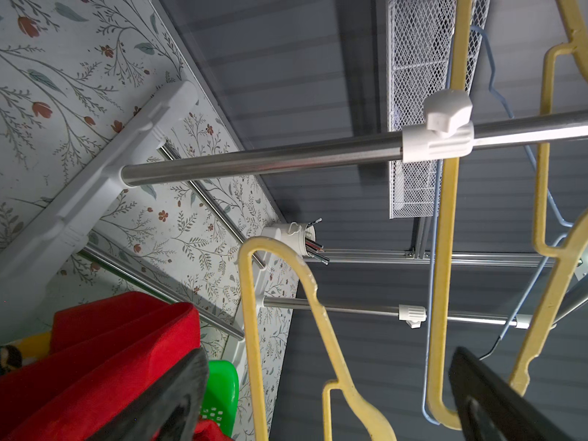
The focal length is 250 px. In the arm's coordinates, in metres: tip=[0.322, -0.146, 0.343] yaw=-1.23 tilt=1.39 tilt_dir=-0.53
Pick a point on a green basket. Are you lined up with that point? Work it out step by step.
Green basket: pixel (218, 408)
Spot straight below the gripper: left of the picture
Error right in the picture ≈ 0.286 m
Error up in the picture ≈ -0.156 m
Picture right, in the arm's axes = (cos(yaw), sin(yaw)) = (cos(-1.23), sin(-1.23)) = (0.334, -0.942)
Picture up, in the arm's axes = (-sin(yaw), cos(yaw)) = (0.942, 0.334)
Move = error right * picture right + error up * picture up = 0.286 * (0.334, -0.942) + (-0.156) * (0.942, 0.334) = (-0.051, -0.322) m
New position = tip + move = (0.322, -0.146) + (-0.051, -0.322) = (0.271, -0.468) m
Length of the move = sqrt((-0.051)^2 + (-0.322)^2) = 0.326 m
Lined up (within 0.02 m)? 0.326 >= 0.02, so no
